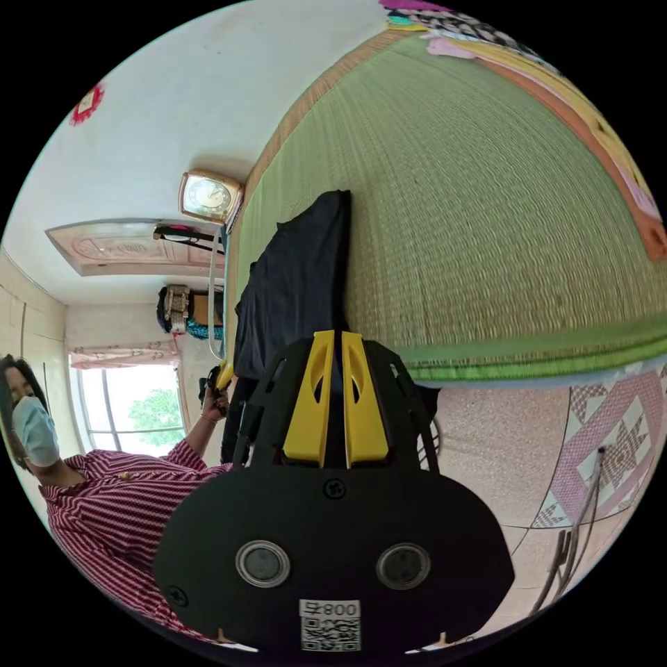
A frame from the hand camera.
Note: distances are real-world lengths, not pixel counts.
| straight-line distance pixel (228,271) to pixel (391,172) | 124.0 centimeters. |
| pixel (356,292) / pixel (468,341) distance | 16.0 centimeters. |
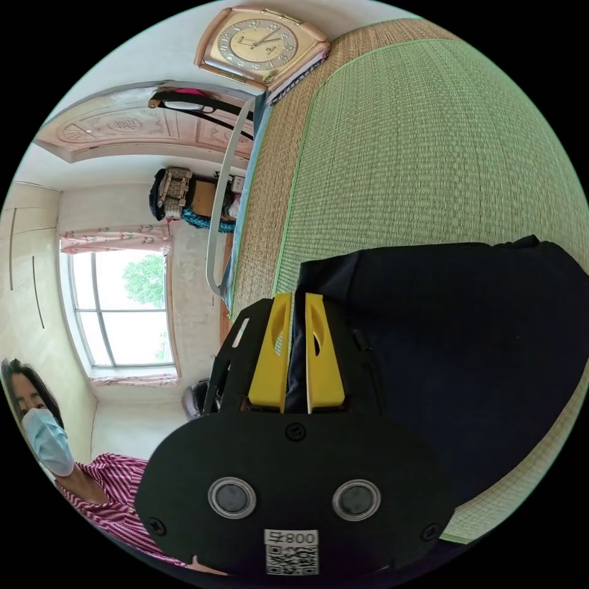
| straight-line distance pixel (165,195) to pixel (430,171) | 218.1 centimeters. |
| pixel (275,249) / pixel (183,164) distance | 192.7 centimeters. |
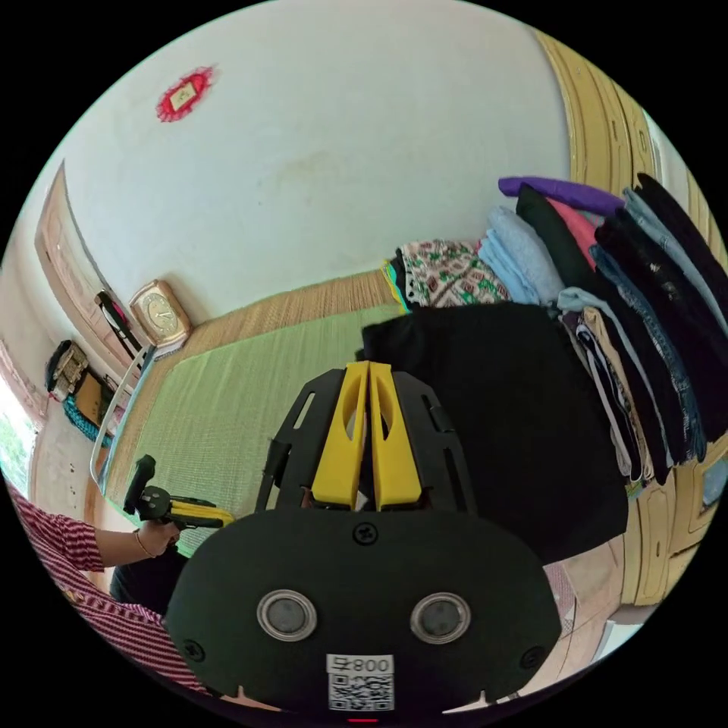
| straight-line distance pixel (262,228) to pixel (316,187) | 28.5 centimeters. |
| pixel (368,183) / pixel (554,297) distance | 74.9 centimeters. |
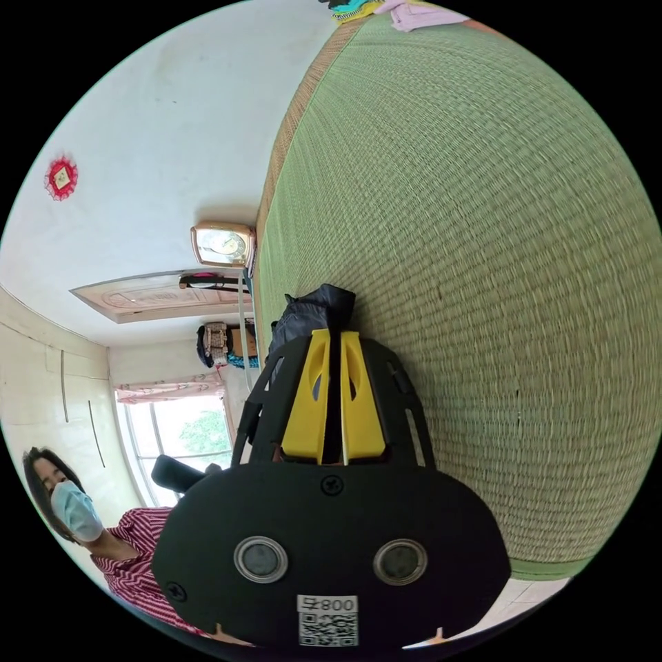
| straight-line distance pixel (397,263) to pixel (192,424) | 409.3 centimeters. |
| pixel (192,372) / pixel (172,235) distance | 270.1 centimeters. |
